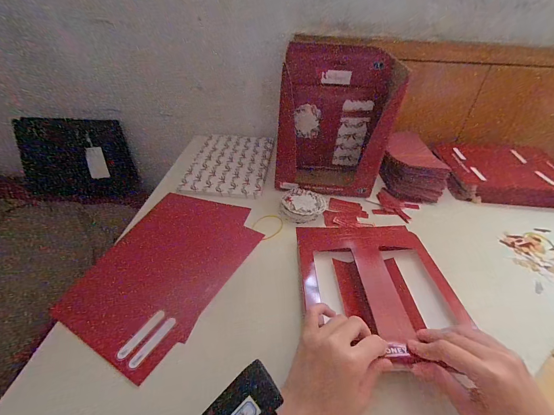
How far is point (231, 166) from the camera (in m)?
0.625
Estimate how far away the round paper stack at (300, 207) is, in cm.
50.3
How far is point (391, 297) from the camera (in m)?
0.360
